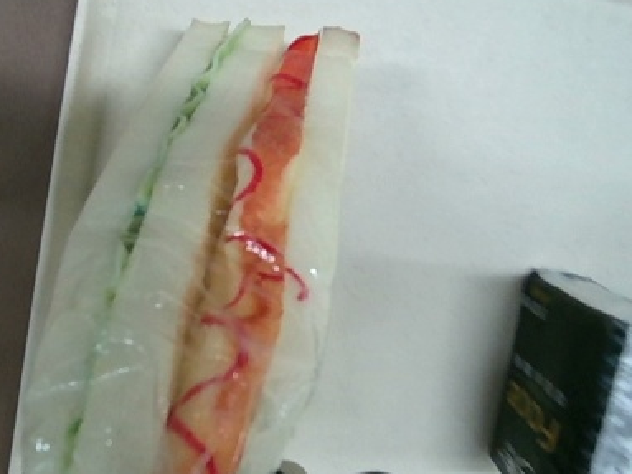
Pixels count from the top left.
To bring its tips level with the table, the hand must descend 6.6 cm.
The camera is 21.7 cm above the table.
